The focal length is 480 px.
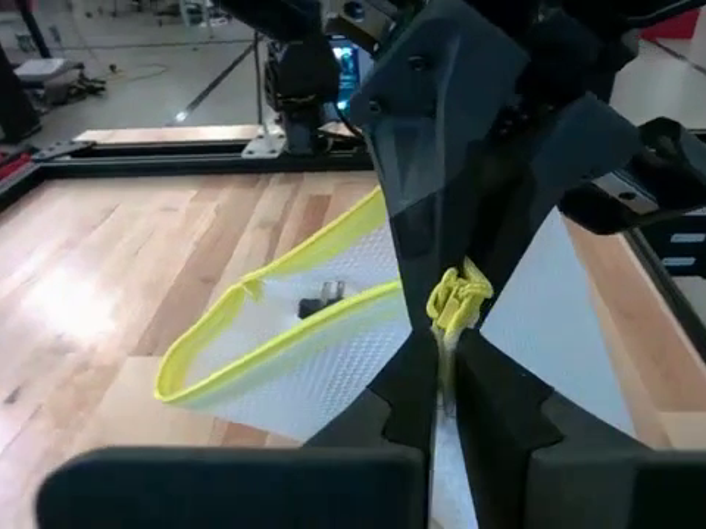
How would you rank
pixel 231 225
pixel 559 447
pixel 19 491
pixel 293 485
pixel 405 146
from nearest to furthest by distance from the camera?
pixel 293 485 → pixel 559 447 → pixel 405 146 → pixel 19 491 → pixel 231 225

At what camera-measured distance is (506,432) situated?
0.063 m

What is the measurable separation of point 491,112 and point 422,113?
0.083 feet

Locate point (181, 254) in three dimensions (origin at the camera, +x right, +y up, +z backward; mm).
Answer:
(-177, 10, -517)

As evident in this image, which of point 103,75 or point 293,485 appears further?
point 103,75

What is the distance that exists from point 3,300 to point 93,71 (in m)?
4.054

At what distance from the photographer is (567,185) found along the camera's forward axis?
0.141 metres

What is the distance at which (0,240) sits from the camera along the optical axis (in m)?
0.575

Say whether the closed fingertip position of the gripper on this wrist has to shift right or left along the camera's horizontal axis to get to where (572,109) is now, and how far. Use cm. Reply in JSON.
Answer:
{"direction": "right", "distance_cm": 4.2}

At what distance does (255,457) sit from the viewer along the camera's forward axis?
35mm

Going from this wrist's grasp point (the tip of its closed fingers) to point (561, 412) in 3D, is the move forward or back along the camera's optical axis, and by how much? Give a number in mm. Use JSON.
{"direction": "back", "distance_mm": 43}

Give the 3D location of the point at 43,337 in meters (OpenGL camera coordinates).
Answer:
(-0.264, -0.063, -0.433)

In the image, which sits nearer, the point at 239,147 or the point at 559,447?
the point at 559,447

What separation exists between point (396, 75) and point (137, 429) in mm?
310

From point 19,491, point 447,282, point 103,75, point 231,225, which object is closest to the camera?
point 447,282

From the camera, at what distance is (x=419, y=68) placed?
133 millimetres

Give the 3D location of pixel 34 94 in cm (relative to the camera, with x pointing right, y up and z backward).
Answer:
(-204.4, 109.8, -327.8)

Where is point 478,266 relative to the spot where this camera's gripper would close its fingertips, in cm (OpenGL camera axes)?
(1.5, 1.9, -2.4)

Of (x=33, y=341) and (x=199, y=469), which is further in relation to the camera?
(x=33, y=341)

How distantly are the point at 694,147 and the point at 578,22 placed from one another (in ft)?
0.210

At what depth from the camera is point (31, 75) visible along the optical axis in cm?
326.2

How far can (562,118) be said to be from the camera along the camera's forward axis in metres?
0.133

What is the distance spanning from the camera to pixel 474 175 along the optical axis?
0.426 ft

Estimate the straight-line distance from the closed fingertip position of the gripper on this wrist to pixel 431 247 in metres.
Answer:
0.034

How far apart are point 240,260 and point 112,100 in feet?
11.269

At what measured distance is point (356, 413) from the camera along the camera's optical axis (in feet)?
0.217

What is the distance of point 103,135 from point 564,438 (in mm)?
900
